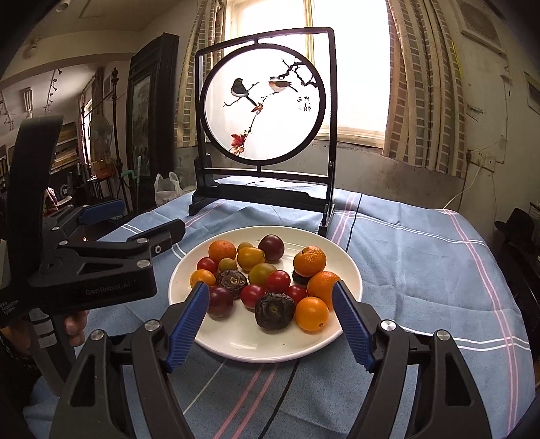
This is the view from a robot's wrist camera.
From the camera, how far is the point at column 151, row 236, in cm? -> About 12.2 cm
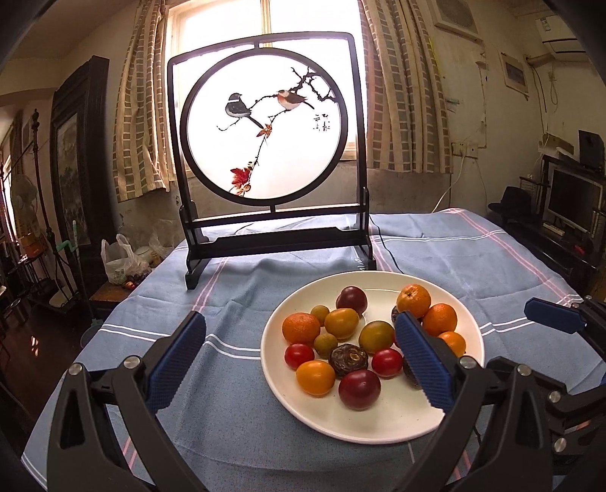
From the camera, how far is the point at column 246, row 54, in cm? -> About 29.2 cm
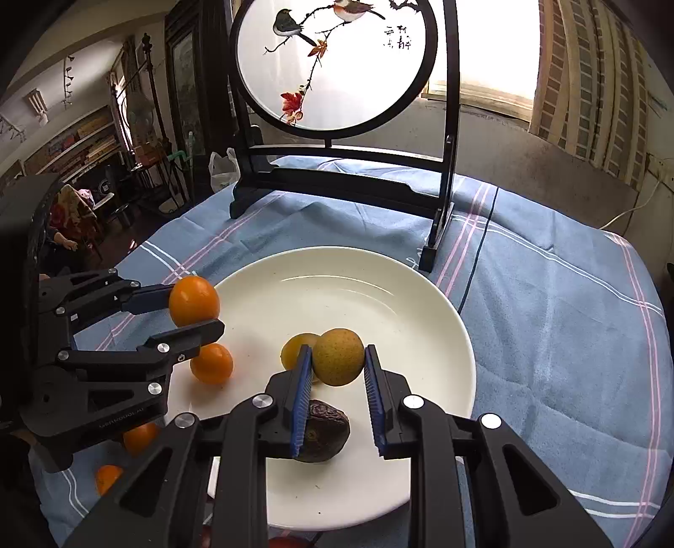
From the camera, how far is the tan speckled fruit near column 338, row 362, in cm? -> About 11.1 cm
